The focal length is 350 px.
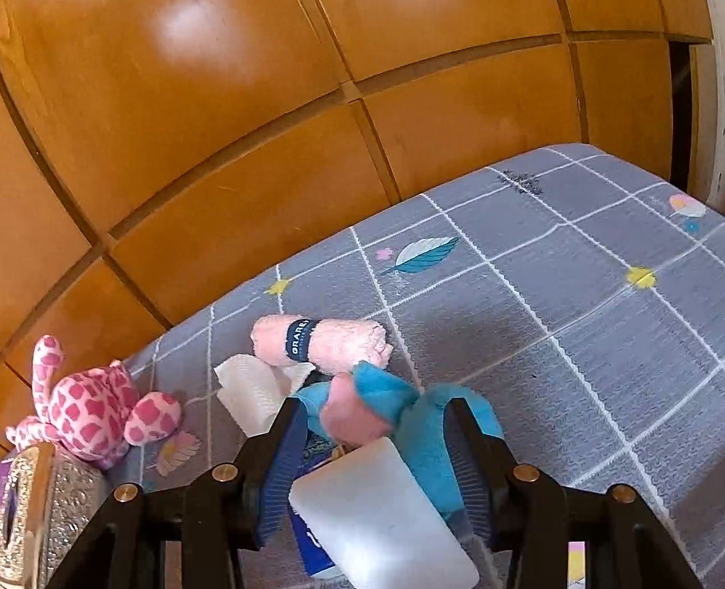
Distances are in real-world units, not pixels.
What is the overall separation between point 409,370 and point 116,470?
0.358 m

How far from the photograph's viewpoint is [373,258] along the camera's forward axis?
38.7 cm

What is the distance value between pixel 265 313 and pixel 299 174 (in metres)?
0.184

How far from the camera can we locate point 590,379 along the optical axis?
7.76 inches

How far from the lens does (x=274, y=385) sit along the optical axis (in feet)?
0.857

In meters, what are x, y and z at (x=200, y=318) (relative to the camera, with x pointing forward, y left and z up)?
(0.436, 0.220, -0.030)

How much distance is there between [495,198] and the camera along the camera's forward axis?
0.386 m

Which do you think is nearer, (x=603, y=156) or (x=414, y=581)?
(x=414, y=581)

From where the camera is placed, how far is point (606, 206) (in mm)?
308

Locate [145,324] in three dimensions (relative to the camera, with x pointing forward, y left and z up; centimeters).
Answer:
(47.4, 34.5, -4.3)

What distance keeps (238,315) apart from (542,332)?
33.3 centimetres

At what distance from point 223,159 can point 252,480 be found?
40.9 cm

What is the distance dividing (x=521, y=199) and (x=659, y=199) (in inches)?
6.99

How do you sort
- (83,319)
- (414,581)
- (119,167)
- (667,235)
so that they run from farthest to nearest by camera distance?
1. (83,319)
2. (119,167)
3. (667,235)
4. (414,581)

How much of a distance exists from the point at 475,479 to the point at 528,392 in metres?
0.160

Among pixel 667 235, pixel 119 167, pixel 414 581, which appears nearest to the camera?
pixel 414 581

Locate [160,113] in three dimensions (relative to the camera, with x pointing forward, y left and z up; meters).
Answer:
(0.325, 0.244, 0.220)

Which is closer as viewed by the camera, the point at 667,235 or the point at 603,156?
the point at 667,235

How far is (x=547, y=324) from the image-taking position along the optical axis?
244 millimetres

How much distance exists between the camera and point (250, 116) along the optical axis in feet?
1.202

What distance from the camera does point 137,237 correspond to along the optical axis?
40.1 cm

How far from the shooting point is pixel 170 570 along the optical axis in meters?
0.187

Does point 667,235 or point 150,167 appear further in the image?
point 150,167
